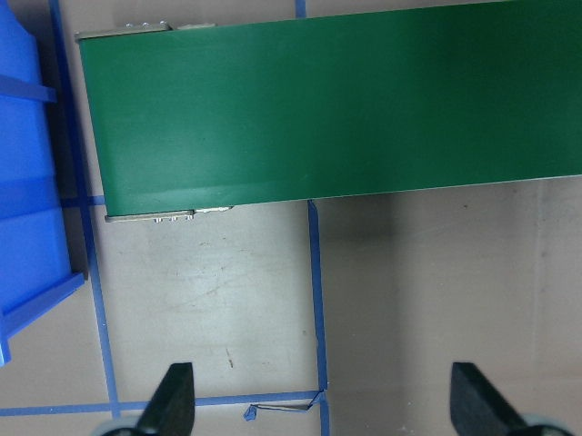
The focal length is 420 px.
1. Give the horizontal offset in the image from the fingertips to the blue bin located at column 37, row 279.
25.0 centimetres left
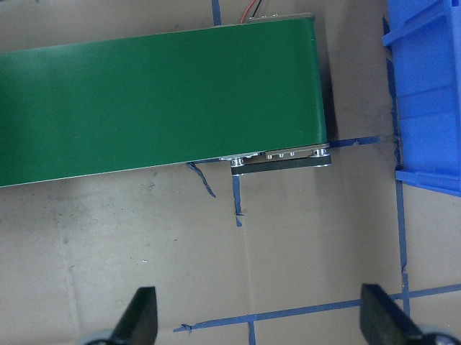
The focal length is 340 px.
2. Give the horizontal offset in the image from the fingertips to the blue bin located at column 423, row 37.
21.3 centimetres right
